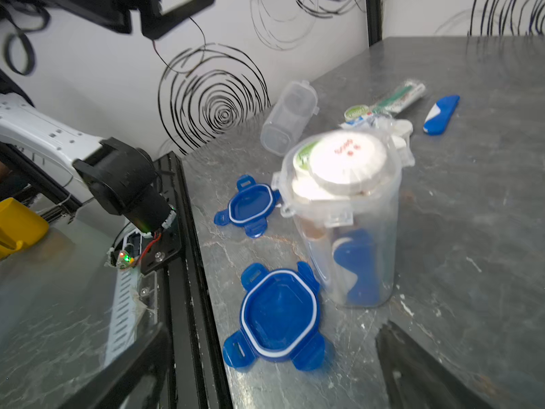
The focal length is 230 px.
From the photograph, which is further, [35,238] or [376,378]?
[35,238]

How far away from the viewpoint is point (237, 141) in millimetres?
565

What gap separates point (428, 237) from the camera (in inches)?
9.38

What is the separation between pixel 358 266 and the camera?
0.561ft

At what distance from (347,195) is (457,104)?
377 millimetres

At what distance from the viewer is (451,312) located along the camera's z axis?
0.189m

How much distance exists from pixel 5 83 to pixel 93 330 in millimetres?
372

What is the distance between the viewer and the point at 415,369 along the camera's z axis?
7.3 centimetres

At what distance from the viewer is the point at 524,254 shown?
19.8 cm

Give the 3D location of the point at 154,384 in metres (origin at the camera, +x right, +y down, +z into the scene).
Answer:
(-0.043, 0.061, 0.083)

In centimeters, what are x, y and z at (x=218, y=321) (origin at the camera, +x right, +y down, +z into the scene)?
(-6.1, 12.3, 25.9)

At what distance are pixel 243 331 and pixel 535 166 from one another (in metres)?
0.356

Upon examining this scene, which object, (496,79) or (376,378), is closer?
(376,378)

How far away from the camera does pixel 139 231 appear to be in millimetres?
403

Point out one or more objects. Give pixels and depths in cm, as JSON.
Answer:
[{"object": "toiletry kit", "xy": [344, 159], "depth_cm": 13.1}]

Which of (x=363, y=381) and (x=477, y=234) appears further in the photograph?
(x=477, y=234)

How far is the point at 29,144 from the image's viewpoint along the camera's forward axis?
0.331 m

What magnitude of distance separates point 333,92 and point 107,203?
20.30 inches
